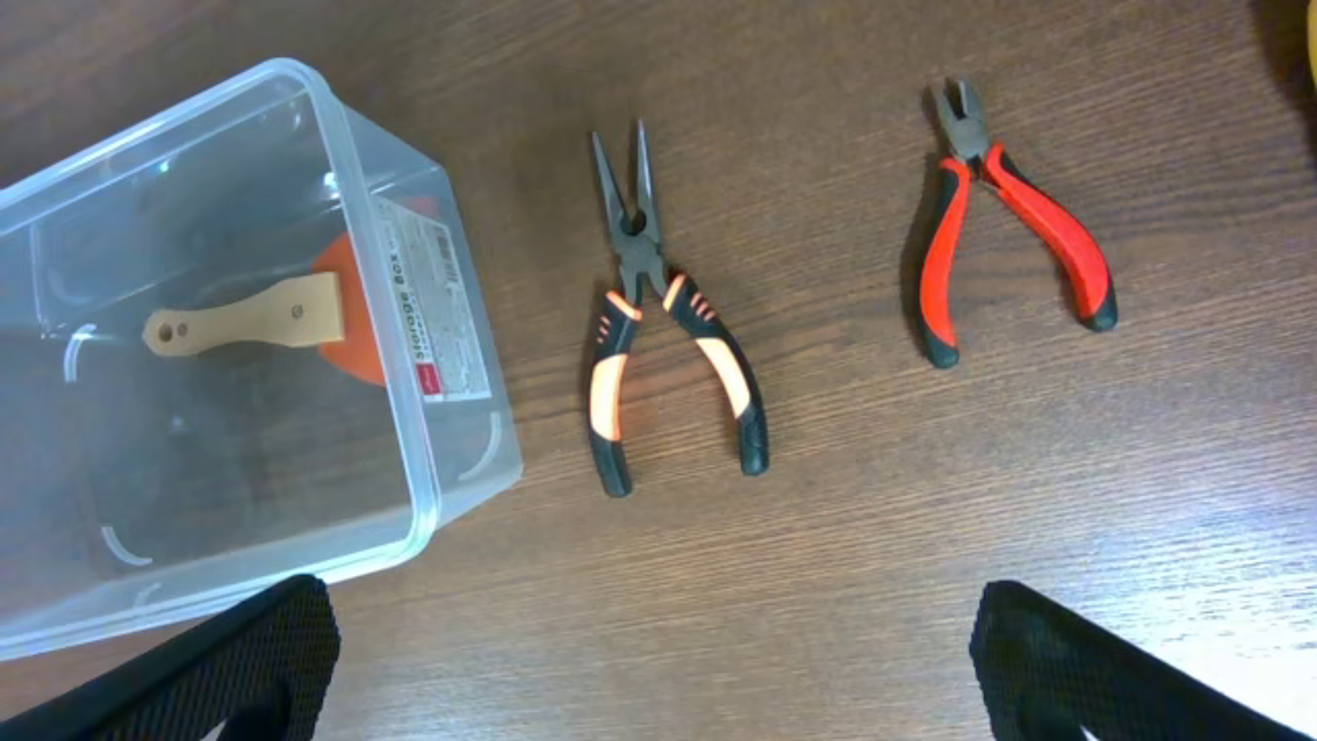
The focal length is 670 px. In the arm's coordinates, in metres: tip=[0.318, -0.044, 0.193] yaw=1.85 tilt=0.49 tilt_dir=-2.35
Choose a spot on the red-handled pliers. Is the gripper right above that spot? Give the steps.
Red-handled pliers: pixel (980, 153)
Spot straight below the gripper: (771, 449)
Offset right in the image ≈ 0.081 m
Offset up in the image ≈ 0.119 m
Image right, in the arm's axes = (cos(yaw), sin(yaw)) = (cos(1.85), sin(1.85)) = (-0.276, 0.961)
Image up, in the arm's axes = (-sin(yaw), cos(yaw)) = (-0.961, -0.276)
Move = offset right · image right + offset up · image up = 0.081 · (-0.276, 0.961) + 0.119 · (-0.961, -0.276) = (-0.137, 0.045) m
Target = tip + move = (0.318, -0.044) + (-0.137, 0.045) = (0.181, 0.001) m
Length of the move = √((-0.137)² + 0.045²) = 0.144 m
Lined up (within 0.02 m)? 0.144 ≥ 0.02, so no
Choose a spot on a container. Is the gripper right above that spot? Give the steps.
Container: pixel (217, 472)
Spot straight below the gripper: (771, 449)
Offset right in the image ≈ -0.307 m
Offset up in the image ≈ -0.026 m
Image right, in the arm's axes = (cos(yaw), sin(yaw)) = (cos(1.85), sin(1.85)) = (-0.276, 0.961)
Image up, in the arm's axes = (-sin(yaw), cos(yaw)) = (-0.961, -0.276)
Move = offset right · image right + offset up · image up = -0.307 · (-0.276, 0.961) + (-0.026) · (-0.961, -0.276) = (0.110, -0.288) m
Target = tip + move = (0.318, -0.044) + (0.110, -0.288) = (0.428, -0.332) m
Length of the move = √(0.110² + (-0.288)²) = 0.308 m
Lined up (within 0.02 m)? 0.308 ≥ 0.02, so no
